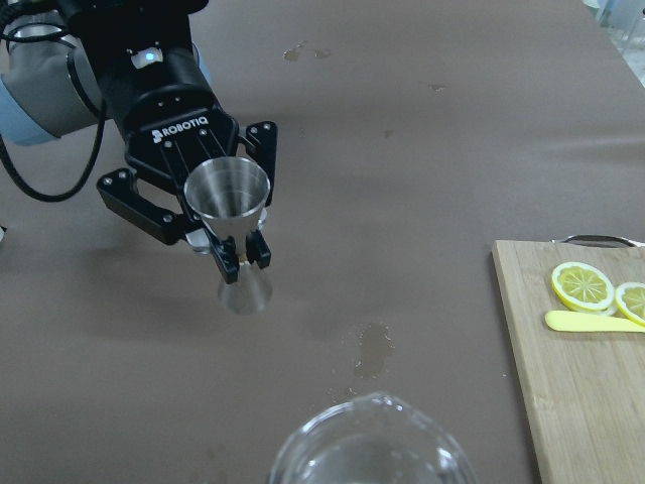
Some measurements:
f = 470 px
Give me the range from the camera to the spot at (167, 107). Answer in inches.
13.2
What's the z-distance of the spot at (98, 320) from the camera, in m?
0.471
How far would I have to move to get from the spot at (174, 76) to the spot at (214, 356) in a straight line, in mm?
253
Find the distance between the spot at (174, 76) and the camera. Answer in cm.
33.2
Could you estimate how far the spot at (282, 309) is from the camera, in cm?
47.7
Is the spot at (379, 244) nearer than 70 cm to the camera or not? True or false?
true
